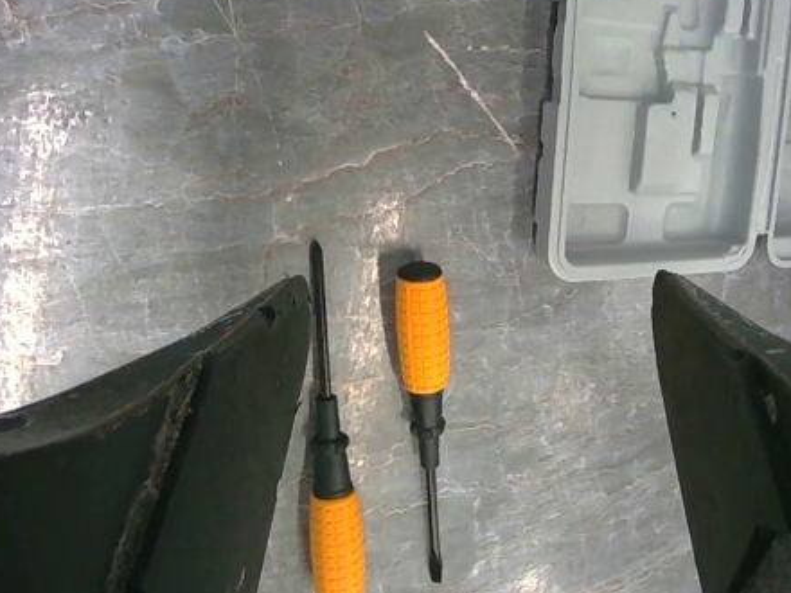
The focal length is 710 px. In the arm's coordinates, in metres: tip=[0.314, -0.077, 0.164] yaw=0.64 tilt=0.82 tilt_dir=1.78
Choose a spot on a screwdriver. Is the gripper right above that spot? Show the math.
Screwdriver: at (337, 513)
Going straight down, the gripper lands at: (329, 208)
Offset right in the picture ~ -0.004 m
Offset up in the picture ~ -0.126 m
Picture right, in the arm's axes = (cos(yaw), sin(yaw)) = (cos(0.64), sin(0.64)) = (0.802, 0.597)
Picture up, in the arm's axes = (-sin(yaw), cos(yaw)) = (-0.597, 0.802)
Move = offset right * picture right + offset up * picture up = -0.004 * (0.802, 0.597) + (-0.126) * (-0.597, 0.802) = (0.072, -0.103) m
Target = tip + move = (0.314, -0.077) + (0.072, -0.103) = (0.386, -0.180) m
Length of the move = sqrt(0.072**2 + (-0.103)**2) = 0.126 m
Lined up (within 0.02 m)? 0.126 >= 0.02, so no
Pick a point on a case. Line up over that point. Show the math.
Case: at (712, 121)
Going straight down, the gripper lands at: (329, 208)
Offset right in the picture ~ 0.181 m
Offset up in the picture ~ 0.034 m
Picture right, in the arm's axes = (cos(yaw), sin(yaw)) = (cos(0.64), sin(0.64)) = (0.802, 0.597)
Picture up, in the arm's axes = (-sin(yaw), cos(yaw)) = (-0.597, 0.802)
Move = offset right * picture right + offset up * picture up = 0.181 * (0.802, 0.597) + 0.034 * (-0.597, 0.802) = (0.125, 0.135) m
Target = tip + move = (0.314, -0.077) + (0.125, 0.135) = (0.439, 0.058) m
Length of the move = sqrt(0.125**2 + 0.135**2) = 0.184 m
Already lined up (within 0.02 m)? 0.184 >= 0.02, so no
